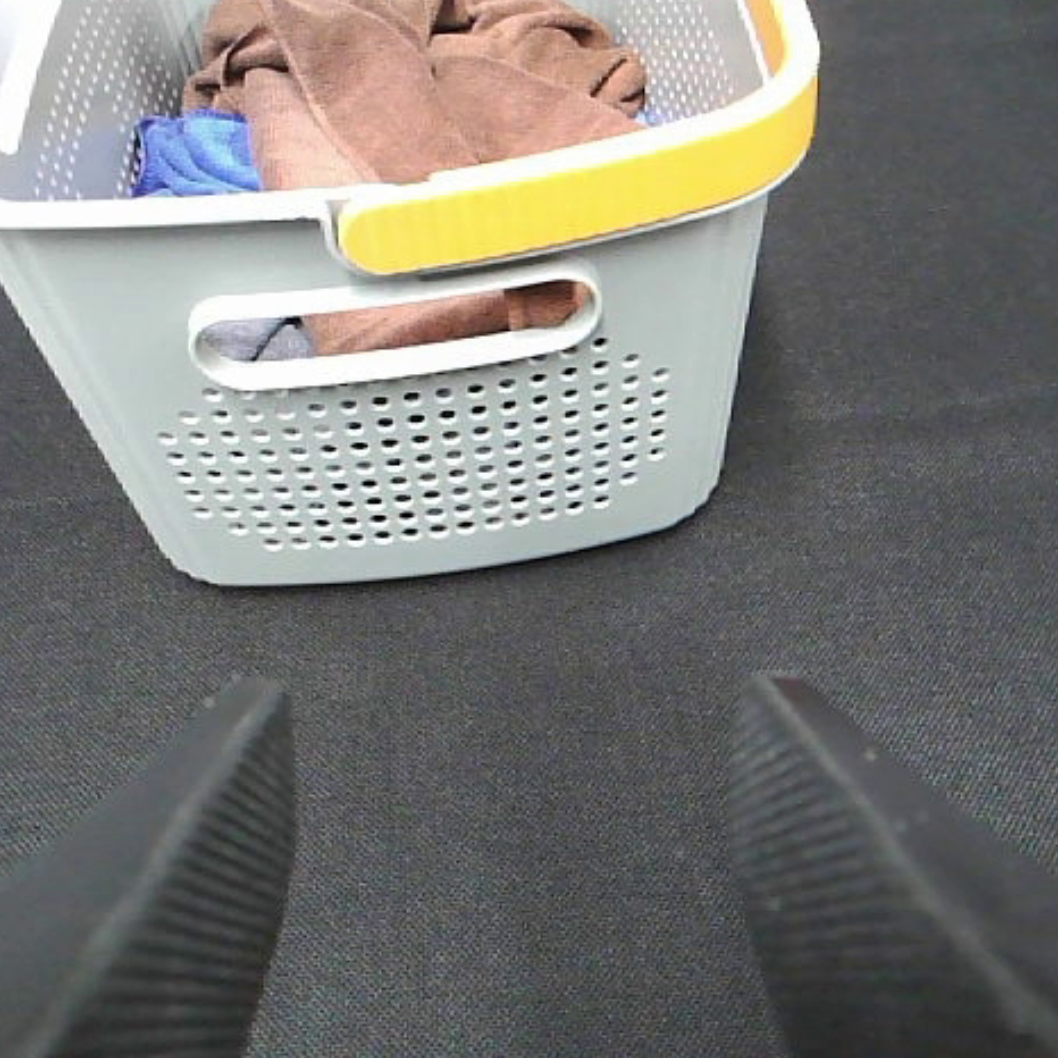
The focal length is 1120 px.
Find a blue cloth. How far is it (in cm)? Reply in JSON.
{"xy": [196, 155], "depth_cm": 50.2}
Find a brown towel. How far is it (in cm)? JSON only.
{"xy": [362, 82], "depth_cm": 50.6}
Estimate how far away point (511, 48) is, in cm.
56.2
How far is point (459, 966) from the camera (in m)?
0.347
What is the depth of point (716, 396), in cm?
39.7
